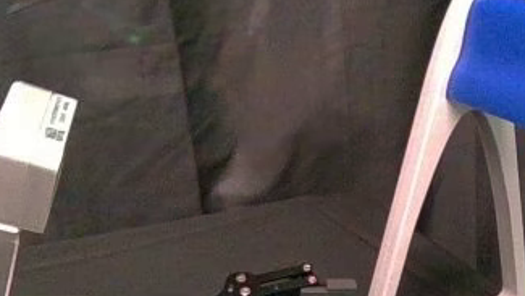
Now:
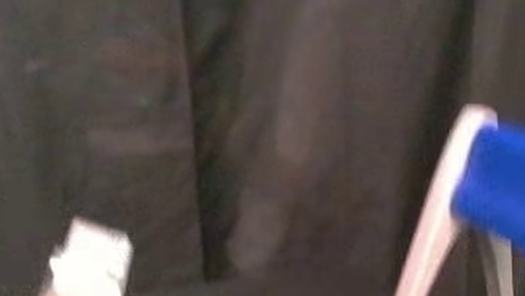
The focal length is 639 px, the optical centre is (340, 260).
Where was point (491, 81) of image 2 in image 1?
out of view
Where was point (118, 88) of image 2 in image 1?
[96, 7]
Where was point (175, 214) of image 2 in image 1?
[167, 142]
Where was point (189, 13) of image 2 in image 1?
out of view
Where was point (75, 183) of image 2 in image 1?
hidden
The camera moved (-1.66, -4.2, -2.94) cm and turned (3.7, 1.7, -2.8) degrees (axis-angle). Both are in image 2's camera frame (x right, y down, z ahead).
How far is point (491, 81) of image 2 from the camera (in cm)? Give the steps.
In image 1: out of view, so can't triangulate
Estimated depth ≈ 80.3 cm
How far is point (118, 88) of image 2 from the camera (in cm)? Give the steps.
In image 1: (96, 7)
Lens distortion: small
Without the rotation = (96, 7) rotated by (-3.7, -1.7, 2.8) degrees = (92, 39)
Parallax in y = 39 - 88 = -49 px
Pixels from centre = 39 - 260 = -221 px
Depth = (focal length · move down - pixels from centre · move ahead) / parallax = (639 · (-4.2) - (-221) · (-2.94)) / (-49) = (-2683.8 - 649.74) / (-49) = -3333.54 / (-49) = 68.0 cm
